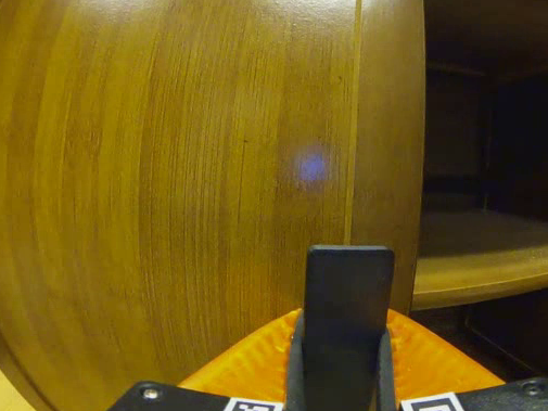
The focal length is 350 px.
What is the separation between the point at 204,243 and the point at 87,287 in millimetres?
69

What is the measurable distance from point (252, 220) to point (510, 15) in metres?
0.223

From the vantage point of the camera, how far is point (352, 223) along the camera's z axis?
0.457 ft

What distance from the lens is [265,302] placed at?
15.1 cm

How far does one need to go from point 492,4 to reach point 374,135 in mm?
144

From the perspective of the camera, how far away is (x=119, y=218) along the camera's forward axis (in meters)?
0.139

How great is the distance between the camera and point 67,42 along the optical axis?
0.117 m

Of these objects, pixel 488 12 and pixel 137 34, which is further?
pixel 488 12

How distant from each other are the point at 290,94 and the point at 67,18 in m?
0.111

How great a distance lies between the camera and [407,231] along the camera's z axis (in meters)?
0.141

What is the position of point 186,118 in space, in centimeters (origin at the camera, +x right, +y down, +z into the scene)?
(-3.5, -3.7, 13.0)

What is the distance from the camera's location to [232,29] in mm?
120

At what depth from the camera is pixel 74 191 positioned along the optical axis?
135 millimetres

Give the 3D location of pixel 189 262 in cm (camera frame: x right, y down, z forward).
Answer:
(-3.7, 2.9, 14.6)

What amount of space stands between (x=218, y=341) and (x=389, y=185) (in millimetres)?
114

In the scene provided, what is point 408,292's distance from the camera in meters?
0.145

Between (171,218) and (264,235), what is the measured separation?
0.127 ft

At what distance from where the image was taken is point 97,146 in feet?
0.428

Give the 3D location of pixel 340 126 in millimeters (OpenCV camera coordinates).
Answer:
(26, -36, 133)
